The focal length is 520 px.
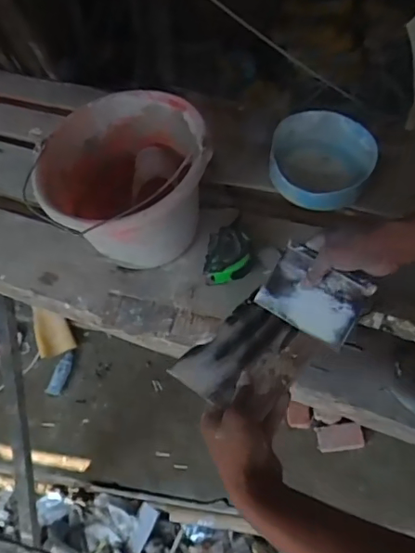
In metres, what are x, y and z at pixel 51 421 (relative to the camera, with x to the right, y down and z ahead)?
(-0.768, 0.716, 2.604)

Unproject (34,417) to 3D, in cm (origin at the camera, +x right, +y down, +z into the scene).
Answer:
(-85.3, 69.9, 261.5)

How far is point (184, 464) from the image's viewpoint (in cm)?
245.9

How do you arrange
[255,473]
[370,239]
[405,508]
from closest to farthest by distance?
[255,473]
[370,239]
[405,508]

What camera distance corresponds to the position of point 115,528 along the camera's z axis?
8.118 ft

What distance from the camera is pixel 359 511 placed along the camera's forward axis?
2.287m

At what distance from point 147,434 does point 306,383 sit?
6.447 feet

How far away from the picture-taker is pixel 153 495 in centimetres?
245.8

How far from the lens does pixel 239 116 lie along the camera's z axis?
913 millimetres

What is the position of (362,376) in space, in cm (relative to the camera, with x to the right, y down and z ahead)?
(20.3, 13.1, 67.9)

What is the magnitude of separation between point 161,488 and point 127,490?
0.162m

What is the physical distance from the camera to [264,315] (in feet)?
2.103

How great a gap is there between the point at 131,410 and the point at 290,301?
2050 millimetres

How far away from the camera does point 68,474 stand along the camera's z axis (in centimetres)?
254.8

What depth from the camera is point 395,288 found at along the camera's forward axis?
682mm

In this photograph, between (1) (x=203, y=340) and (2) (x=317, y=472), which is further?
(2) (x=317, y=472)

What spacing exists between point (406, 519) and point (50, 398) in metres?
1.778

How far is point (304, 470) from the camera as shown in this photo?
2374 millimetres

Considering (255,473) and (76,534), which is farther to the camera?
(76,534)

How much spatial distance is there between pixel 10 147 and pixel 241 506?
745 mm

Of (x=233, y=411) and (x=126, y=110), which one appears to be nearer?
(x=233, y=411)

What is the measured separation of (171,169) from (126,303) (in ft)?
0.663

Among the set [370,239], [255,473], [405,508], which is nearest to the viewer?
[255,473]
